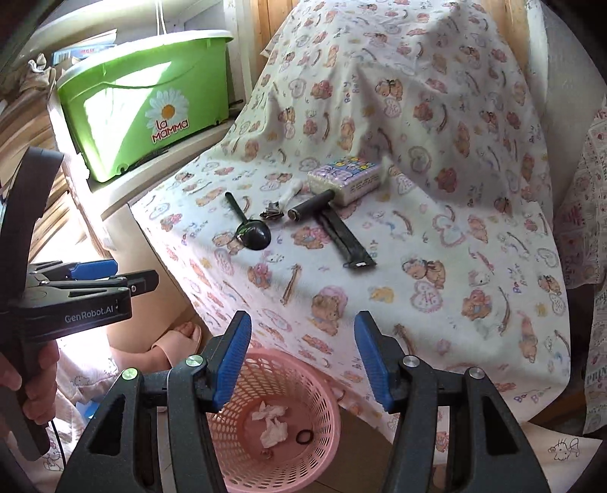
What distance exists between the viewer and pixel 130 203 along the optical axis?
14.09 inches

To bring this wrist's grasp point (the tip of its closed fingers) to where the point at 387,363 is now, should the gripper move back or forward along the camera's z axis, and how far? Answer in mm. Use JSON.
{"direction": "back", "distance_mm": 56}

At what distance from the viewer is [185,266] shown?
26.8 centimetres

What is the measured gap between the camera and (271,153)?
1.133 feet

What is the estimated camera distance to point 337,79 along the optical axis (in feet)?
0.809

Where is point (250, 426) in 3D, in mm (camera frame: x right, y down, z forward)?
(-118, 383, 411)

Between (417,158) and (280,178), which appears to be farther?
(280,178)

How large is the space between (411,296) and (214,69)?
63.1 centimetres

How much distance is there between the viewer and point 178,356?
482mm

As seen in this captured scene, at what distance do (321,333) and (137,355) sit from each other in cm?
48.1

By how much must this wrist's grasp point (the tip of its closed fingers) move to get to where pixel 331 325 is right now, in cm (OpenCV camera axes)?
(1.9, 1.3, 3.1)

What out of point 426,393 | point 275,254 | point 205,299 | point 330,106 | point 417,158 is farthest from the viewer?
point 205,299

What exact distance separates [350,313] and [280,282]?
0.055 m

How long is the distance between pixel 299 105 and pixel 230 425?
602 millimetres

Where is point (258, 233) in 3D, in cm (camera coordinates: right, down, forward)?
(-3.9, -2.0, 20.1)

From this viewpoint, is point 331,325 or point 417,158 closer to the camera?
point 331,325

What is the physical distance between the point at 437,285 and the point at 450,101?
0.769ft

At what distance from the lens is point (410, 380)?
2.57 inches

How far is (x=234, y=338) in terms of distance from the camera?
0.091 metres

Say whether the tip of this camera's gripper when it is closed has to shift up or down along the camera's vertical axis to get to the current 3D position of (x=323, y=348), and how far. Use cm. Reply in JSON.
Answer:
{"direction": "down", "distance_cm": 5.0}

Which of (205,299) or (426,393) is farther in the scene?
(205,299)

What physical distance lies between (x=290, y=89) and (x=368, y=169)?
0.625ft

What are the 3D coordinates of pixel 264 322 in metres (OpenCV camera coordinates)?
(-0.042, 0.073, 0.245)

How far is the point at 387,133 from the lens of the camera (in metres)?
0.255

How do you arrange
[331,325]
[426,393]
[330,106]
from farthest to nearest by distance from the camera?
[330,106]
[331,325]
[426,393]

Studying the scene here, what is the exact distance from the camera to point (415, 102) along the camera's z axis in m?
0.210

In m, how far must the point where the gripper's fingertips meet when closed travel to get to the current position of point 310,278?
0.044
